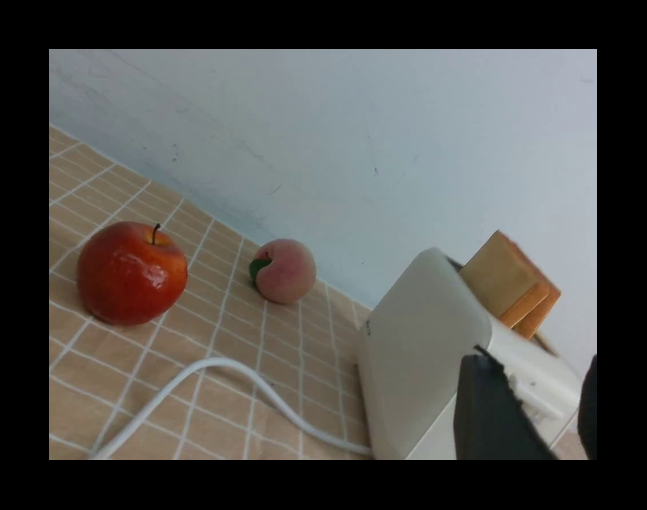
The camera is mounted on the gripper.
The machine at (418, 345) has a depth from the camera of 19 in.
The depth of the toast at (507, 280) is 18 in.
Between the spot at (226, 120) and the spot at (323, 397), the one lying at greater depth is the spot at (226, 120).
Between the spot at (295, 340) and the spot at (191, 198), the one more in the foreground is the spot at (295, 340).
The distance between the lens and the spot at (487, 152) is 29 in.
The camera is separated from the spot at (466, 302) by 18 in.
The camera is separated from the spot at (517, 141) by 29 in.
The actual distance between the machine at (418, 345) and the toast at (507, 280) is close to 4 in.
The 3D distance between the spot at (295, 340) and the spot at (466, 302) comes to 9 in.
